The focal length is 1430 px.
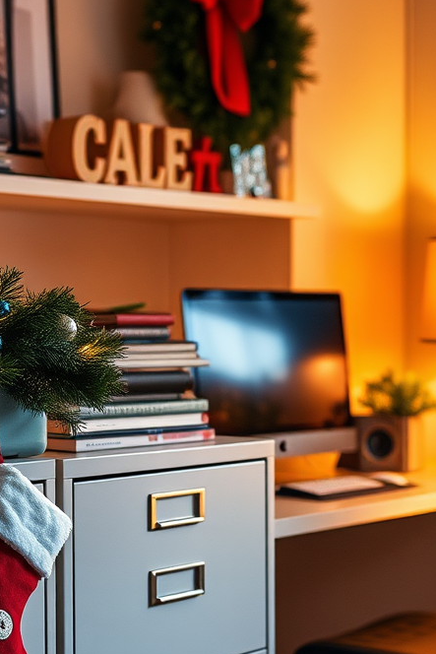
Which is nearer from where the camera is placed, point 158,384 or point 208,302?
point 158,384

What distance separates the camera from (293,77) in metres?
3.54

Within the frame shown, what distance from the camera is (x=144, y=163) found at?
3201mm

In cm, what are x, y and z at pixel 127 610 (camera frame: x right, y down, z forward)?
(-15, 46, 232)

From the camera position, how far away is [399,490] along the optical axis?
11.0 ft

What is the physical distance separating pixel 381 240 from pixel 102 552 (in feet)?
6.41

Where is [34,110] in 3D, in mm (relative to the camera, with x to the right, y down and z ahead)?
(-404, -476, 3171)

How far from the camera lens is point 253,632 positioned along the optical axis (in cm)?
259

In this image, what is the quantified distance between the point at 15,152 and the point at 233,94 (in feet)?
1.94

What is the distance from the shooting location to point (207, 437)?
2.59 metres

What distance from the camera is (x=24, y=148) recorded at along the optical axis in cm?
313

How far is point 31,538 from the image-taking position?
204 cm

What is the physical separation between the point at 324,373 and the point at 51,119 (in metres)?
0.91

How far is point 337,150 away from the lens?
382cm

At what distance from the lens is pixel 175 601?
2405mm

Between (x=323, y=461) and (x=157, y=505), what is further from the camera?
(x=323, y=461)

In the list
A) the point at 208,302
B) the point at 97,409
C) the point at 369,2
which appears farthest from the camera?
the point at 369,2

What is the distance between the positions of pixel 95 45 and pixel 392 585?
1559mm

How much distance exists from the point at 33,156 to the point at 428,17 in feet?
4.88

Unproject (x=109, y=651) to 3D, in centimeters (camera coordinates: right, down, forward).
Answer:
(-17, 52, 229)

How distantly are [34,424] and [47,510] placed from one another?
0.57ft

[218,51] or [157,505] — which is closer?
[157,505]

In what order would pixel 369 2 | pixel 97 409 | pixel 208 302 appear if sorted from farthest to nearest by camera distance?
1. pixel 369 2
2. pixel 208 302
3. pixel 97 409
